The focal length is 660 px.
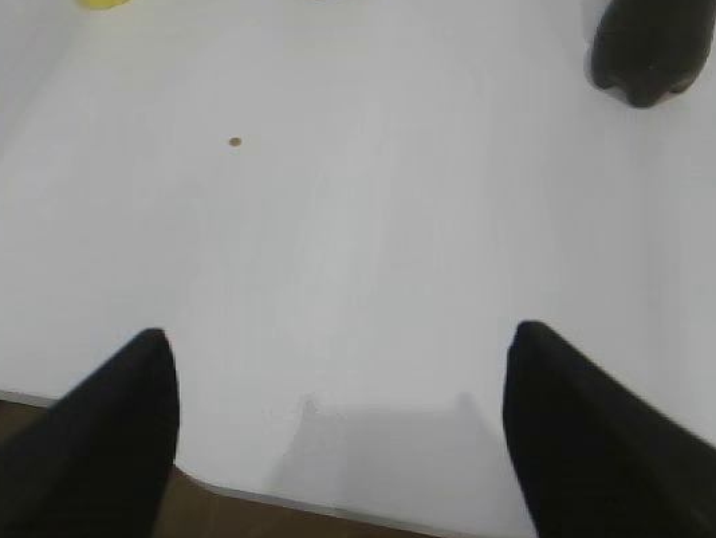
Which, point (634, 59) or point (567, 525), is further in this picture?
point (634, 59)

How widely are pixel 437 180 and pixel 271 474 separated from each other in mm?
155

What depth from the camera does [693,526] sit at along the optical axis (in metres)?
0.064

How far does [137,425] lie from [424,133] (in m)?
0.259

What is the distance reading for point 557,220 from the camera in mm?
301

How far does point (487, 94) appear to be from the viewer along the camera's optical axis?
34.6 cm

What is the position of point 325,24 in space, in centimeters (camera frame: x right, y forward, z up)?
(-2.0, 38.5, 14.5)

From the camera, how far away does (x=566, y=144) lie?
324 millimetres

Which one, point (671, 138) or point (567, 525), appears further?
point (671, 138)

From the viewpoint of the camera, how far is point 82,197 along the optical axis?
326 mm

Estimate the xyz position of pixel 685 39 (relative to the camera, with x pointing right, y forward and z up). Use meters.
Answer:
(0.143, 0.286, 0.100)

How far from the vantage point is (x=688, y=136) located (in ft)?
1.058

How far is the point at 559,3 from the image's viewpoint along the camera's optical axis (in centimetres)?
38.2

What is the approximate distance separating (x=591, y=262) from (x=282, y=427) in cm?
14.9

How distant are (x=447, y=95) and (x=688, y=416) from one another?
0.627 ft

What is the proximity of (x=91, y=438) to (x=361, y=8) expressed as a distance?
355 mm

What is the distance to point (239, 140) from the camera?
1.114 ft

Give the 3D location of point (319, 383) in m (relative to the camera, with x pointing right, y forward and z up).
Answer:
(-0.015, 0.266, -0.046)

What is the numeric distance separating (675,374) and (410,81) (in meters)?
0.196

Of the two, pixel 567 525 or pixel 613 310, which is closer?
pixel 567 525

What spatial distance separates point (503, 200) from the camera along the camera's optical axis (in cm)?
30.8
